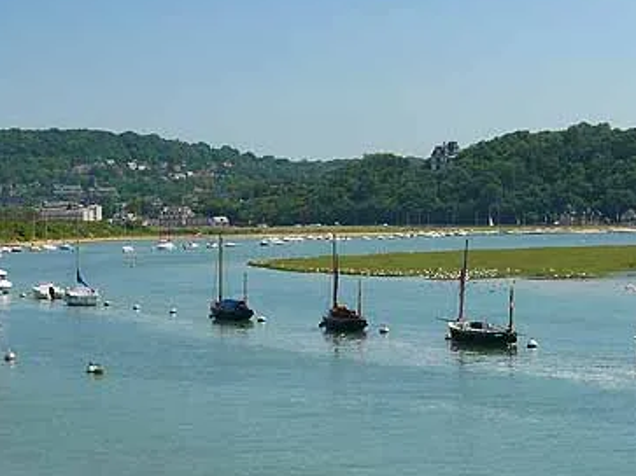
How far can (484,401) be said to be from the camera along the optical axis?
6821 cm

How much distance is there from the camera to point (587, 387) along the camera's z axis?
241ft

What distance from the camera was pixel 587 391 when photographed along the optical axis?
7223 centimetres

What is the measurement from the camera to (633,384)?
245ft
